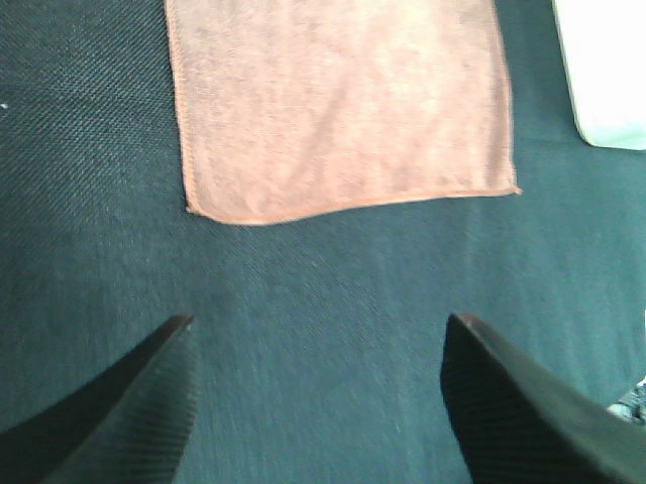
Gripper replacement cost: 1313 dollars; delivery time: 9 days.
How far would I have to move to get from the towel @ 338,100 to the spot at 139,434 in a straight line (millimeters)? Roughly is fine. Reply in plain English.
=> The distance is about 289mm.
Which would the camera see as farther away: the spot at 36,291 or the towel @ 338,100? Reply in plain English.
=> the towel @ 338,100
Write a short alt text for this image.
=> A robot gripper's view of a peach-coloured cloth on a dark tabletop.
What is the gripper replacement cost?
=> 1313 dollars
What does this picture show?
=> A pinkish-orange cloth lies on a dark surface, with a white object at the upper right and two dark gripper fingers at the bottom.
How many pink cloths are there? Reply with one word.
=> One
